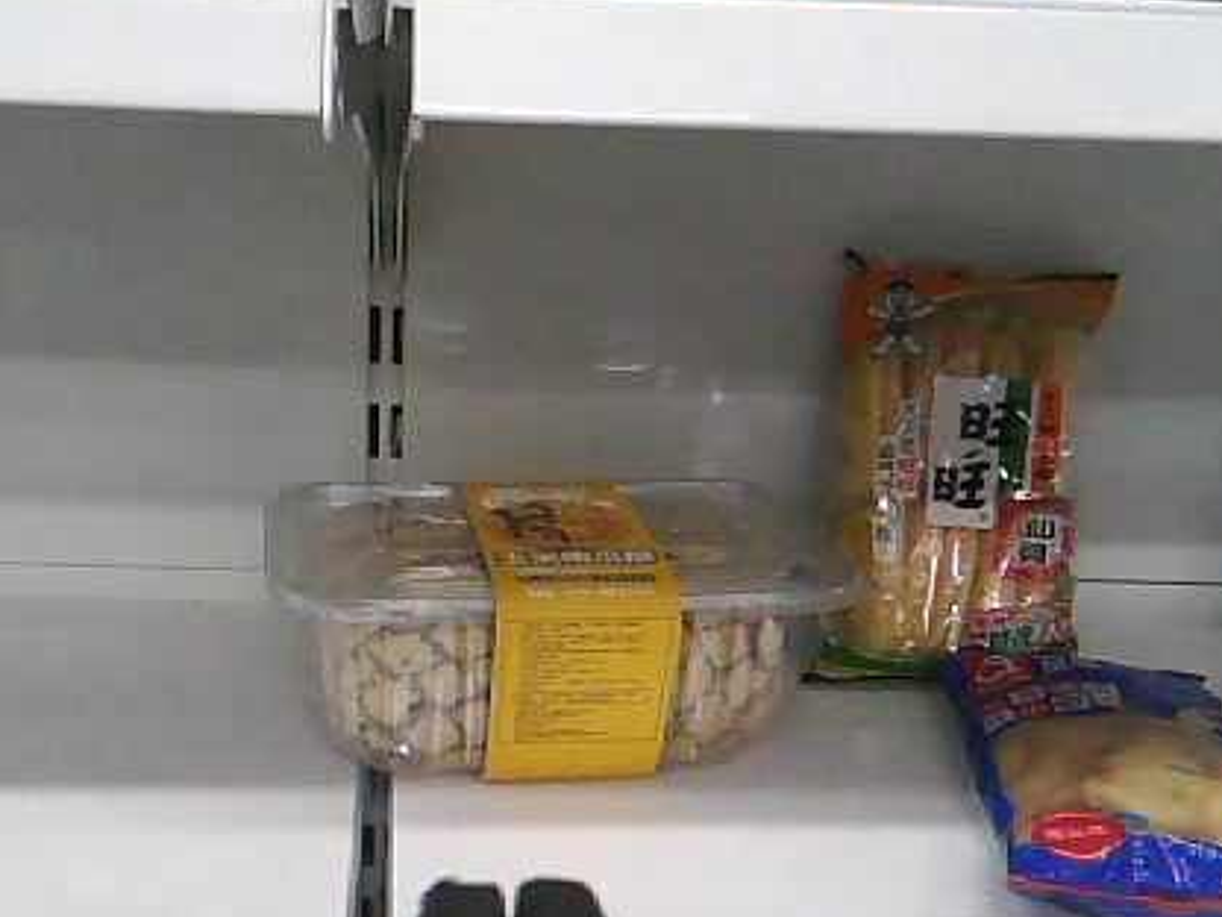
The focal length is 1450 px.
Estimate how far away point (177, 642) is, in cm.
71.9
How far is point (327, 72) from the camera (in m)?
0.338
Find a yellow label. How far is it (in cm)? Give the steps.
Location: (588, 603)
Edge pixels: (498, 633), (679, 618)
Span in pixels = √((679 - 498)² + (633 - 618)²) = 182 px
Physical span ≈ 7.0 cm
Distance = focal length · physical span / span in pixels = 1450 · 7.0 / 182 = 55.8 cm
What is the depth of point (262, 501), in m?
0.755
